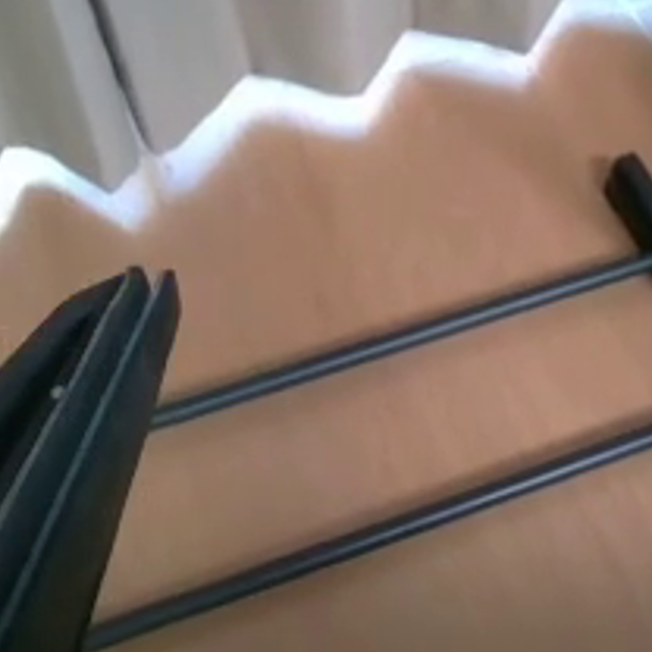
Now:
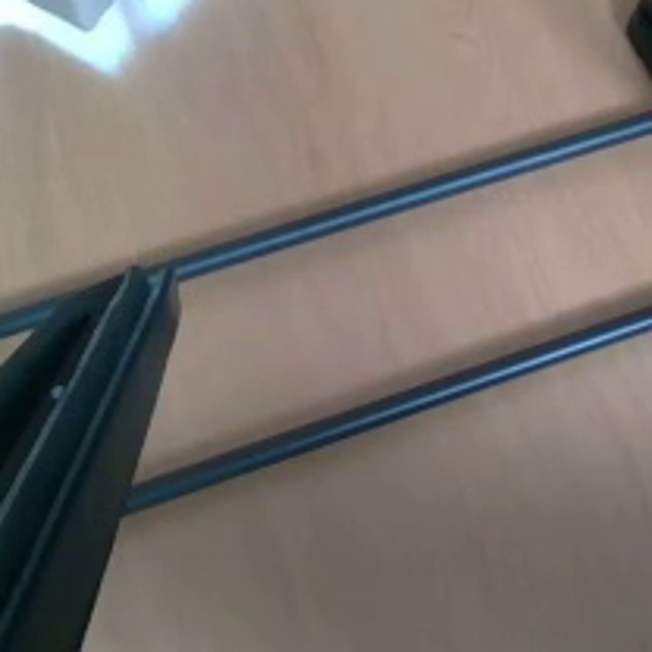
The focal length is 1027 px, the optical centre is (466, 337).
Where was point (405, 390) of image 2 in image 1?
[405, 513]
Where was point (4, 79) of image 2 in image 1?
[38, 232]
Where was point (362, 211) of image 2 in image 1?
[364, 350]
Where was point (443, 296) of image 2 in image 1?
[440, 427]
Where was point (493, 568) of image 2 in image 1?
out of view
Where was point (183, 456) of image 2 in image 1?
[194, 579]
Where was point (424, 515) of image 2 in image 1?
[424, 632]
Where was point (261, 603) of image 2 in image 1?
out of view
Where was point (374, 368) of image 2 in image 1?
[376, 493]
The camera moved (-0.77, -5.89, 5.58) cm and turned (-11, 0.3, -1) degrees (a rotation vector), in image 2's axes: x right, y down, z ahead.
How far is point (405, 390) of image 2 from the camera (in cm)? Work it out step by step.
Match in image 1: (405, 513)
Lens distortion: small
Corrected for the turn = (405, 513) rotated by (11, -0.3, 1) degrees = (399, 313)
Shift in y = 313 - 390 = -77 px
Pixels from centre = 313 - 337 = -24 px
Depth = (focal length · move down - pixels from centre · move ahead) / shift = (1027 · (-5.89) - (-24) · 5.58) / (-77) = (-6049.03 - (-133.92)) / (-77) = -5915.11 / (-77) = 76.8 cm
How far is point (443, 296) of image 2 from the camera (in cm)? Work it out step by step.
Match in image 1: (440, 427)
Lens distortion: small
Corrected for the turn = (440, 427) rotated by (11, -0.3, 1) degrees = (435, 229)
Shift in y = 229 - 296 = -67 px
Pixels from centre = 229 - 337 = -108 px
Depth = (focal length · move down - pixels from centre · move ahead) / shift = (1027 · (-5.89) - (-108) · 5.58) / (-67) = (-6049.03 - (-602.64)) / (-67) = -5446.39 / (-67) = 81.3 cm
